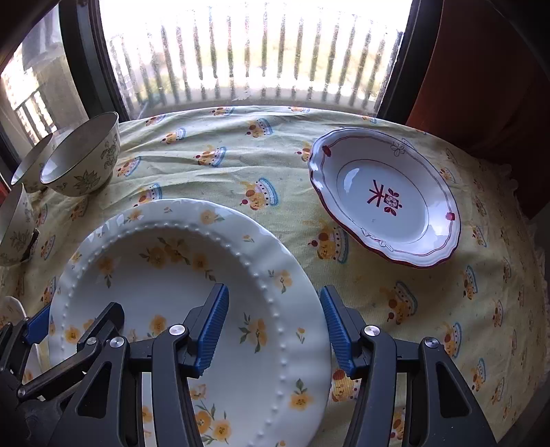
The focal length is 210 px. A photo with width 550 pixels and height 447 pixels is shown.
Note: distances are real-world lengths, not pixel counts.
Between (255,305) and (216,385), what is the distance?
57mm

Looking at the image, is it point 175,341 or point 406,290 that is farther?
point 406,290

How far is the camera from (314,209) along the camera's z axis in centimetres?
19.3

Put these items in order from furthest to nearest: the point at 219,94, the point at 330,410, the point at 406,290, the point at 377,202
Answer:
the point at 219,94 → the point at 377,202 → the point at 406,290 → the point at 330,410

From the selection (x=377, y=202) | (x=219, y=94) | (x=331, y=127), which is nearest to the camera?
(x=377, y=202)

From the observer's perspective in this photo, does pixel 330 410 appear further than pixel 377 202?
No

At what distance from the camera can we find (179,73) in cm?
134.2

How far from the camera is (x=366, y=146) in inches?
8.60

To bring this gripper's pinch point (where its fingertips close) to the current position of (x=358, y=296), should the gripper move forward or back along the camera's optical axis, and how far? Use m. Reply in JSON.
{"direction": "forward", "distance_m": 0.027}

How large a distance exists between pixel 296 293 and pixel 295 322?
0.015 m

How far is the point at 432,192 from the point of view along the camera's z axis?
7.59 inches

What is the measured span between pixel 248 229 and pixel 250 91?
1977 mm

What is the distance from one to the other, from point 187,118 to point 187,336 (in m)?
0.310

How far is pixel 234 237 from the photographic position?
12.3 cm

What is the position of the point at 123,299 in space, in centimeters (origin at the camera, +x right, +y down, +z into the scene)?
(-11.0, 4.7, 12.2)

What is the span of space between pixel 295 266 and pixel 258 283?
0.021 metres

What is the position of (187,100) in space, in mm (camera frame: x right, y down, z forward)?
(-828, -1302, 1606)

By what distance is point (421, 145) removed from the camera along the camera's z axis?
276 mm

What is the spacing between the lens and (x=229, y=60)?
130.3cm

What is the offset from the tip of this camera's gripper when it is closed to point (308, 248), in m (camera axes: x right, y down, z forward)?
(0.028, -0.026, 0.045)

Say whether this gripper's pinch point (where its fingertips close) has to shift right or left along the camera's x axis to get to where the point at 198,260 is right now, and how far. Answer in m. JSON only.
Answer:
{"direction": "left", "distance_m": 0.050}

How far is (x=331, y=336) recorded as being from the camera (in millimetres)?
90

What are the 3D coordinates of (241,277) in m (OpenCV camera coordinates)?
(-0.018, 0.023, 0.117)

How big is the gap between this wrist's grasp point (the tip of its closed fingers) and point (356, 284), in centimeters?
7.3

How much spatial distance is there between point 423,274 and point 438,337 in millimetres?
65

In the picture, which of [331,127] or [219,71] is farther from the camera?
[219,71]

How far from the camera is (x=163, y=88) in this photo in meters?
1.434
